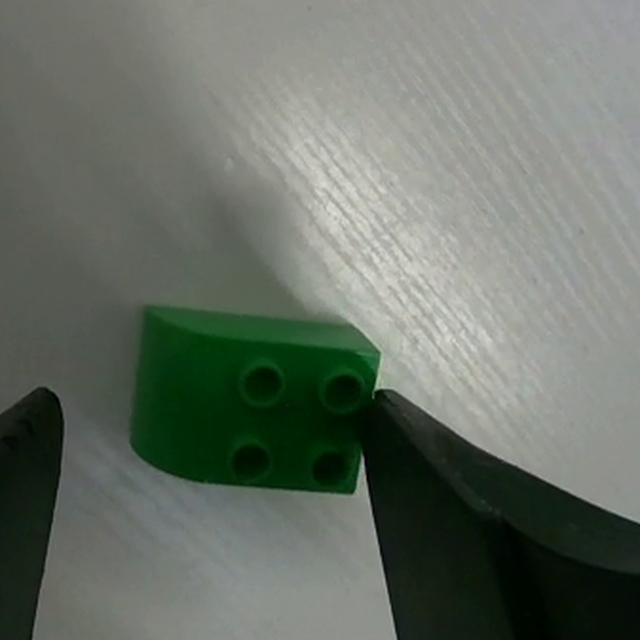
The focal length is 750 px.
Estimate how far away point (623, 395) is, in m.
0.17
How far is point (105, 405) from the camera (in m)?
0.16
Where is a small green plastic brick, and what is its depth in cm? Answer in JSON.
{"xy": [247, 399], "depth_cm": 13.9}
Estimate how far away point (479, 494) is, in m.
0.09
